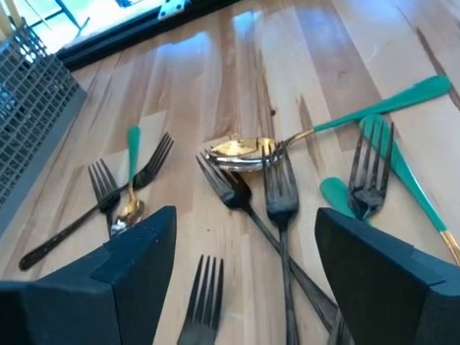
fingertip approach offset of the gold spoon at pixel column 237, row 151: 6.6 inches
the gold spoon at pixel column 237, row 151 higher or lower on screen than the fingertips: higher
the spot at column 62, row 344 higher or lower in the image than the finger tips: lower
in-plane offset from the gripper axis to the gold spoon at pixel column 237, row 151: right: 0.3 inches, then down: 0.9 inches
